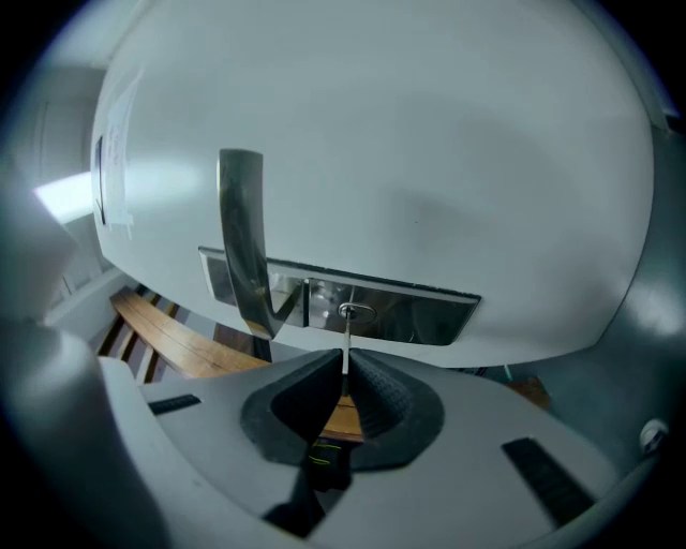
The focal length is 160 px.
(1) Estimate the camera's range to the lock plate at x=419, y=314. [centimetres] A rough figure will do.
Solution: 16 cm
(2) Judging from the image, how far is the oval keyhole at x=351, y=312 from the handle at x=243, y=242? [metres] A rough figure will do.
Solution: 0.12 m
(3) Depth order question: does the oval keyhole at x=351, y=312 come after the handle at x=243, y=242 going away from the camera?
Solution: yep
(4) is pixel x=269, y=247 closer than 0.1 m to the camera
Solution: nope
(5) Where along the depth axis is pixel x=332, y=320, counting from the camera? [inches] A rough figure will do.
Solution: 7 in
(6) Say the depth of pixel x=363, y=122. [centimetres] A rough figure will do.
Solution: 10 cm
